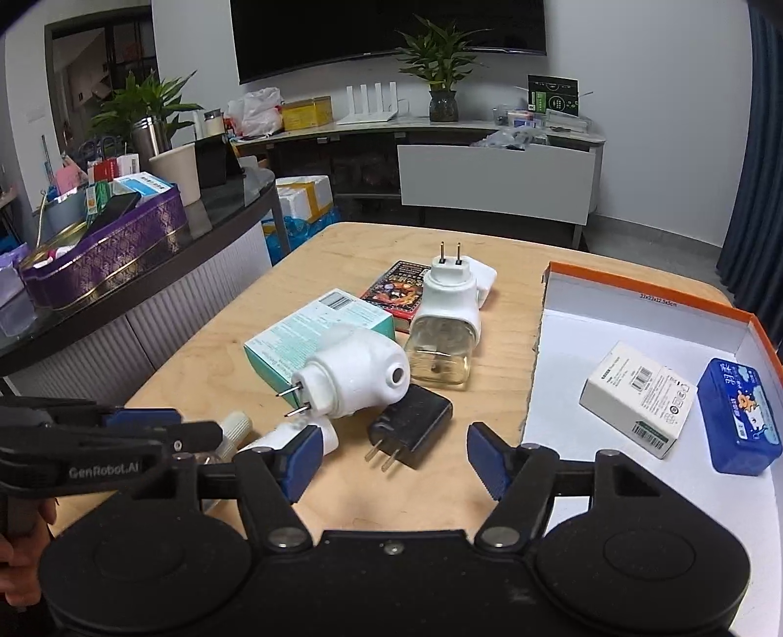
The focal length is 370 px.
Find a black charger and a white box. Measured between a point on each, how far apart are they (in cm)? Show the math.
Black charger: pixel (406, 429), depth ≈ 21.1 cm
White box: pixel (637, 394), depth ≈ 20.0 cm
Difference across the image ≈ 15.4 cm
Depth difference = 21.1 - 20.0 = 1.1 cm
Straight-line distance = √(difference across the image² + depth difference²) = √(15.4² + 1.1²) = 15.4 cm
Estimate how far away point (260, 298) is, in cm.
38.4
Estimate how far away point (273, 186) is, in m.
0.581
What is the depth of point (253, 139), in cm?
127.2
